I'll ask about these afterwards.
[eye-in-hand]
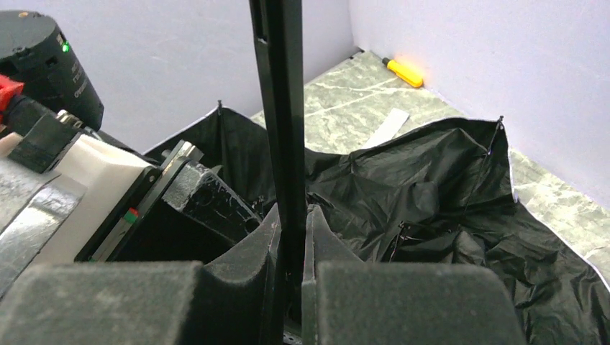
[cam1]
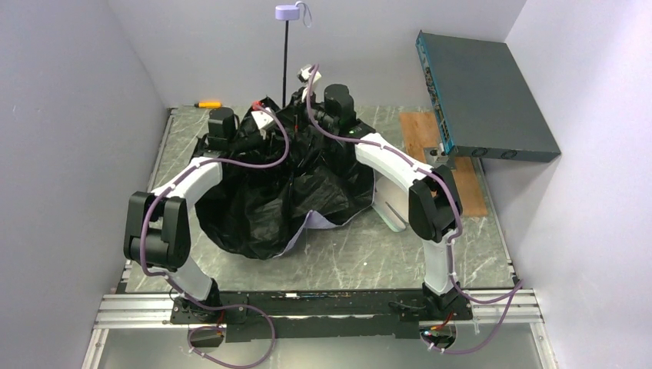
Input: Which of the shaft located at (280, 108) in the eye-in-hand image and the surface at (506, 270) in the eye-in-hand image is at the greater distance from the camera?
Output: the surface at (506, 270) in the eye-in-hand image
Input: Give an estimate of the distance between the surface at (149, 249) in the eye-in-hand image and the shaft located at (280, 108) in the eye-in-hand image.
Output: about 4.1 in
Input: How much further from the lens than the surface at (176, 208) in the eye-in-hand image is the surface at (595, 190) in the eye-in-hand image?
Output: about 9.4 in
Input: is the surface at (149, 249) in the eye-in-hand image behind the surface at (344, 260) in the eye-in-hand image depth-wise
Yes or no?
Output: yes
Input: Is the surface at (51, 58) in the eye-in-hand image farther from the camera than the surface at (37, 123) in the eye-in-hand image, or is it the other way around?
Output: the surface at (51, 58) in the eye-in-hand image
